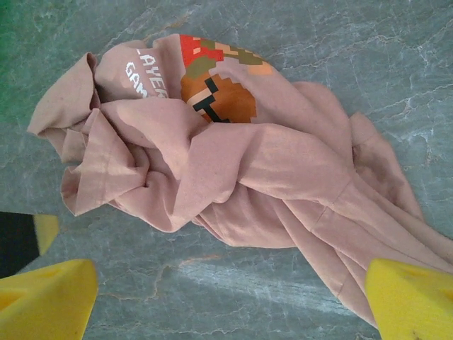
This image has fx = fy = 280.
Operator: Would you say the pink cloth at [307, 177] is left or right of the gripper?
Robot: Right.
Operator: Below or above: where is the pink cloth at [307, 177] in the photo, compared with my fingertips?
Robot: Above.
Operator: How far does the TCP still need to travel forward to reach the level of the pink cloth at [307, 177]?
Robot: 12.4 centimetres.
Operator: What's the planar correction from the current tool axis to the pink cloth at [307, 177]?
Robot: Right 6.1 centimetres, then down 3.0 centimetres.
